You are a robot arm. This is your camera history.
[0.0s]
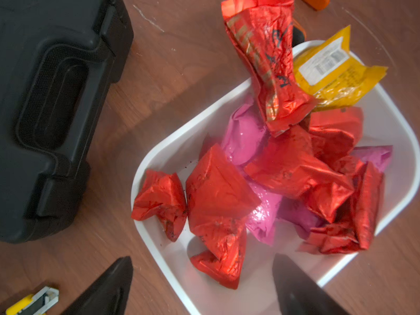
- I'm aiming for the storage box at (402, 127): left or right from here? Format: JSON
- {"result": "right"}
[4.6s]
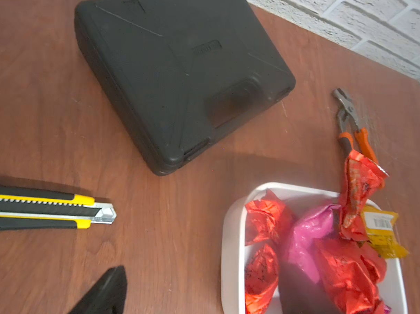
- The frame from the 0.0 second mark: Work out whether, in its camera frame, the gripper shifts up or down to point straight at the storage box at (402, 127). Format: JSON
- {"result": "up"}
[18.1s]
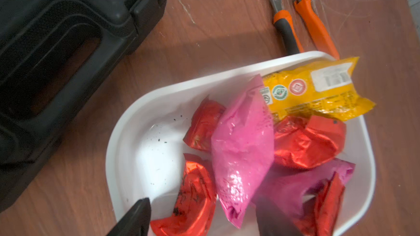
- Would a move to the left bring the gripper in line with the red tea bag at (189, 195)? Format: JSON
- {"result": true}
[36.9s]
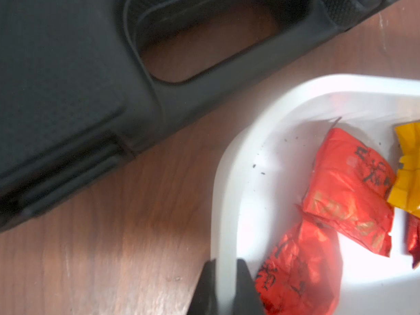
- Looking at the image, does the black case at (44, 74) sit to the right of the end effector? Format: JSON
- {"result": false}
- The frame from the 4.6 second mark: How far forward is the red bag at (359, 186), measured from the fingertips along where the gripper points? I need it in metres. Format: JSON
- {"result_m": 0.164}
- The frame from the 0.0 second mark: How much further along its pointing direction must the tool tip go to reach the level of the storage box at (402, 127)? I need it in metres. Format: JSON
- {"result_m": 0.094}
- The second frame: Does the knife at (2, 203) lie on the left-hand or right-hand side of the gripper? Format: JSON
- {"result": "left"}
